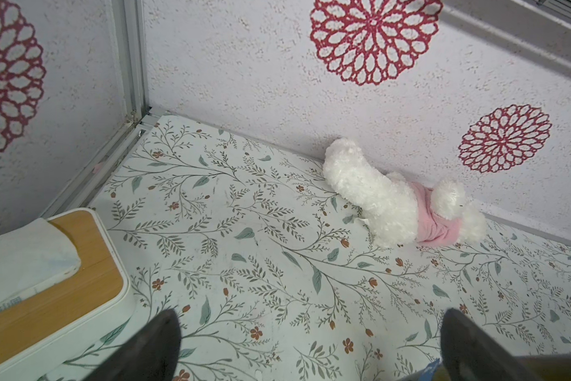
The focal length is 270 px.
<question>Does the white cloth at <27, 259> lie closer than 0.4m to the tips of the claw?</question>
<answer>Yep</answer>
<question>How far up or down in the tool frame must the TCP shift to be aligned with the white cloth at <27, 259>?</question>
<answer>Down 0.104m</answer>
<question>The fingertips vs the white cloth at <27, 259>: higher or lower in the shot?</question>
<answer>Lower</answer>
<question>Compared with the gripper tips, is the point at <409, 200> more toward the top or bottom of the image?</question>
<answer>Top</answer>
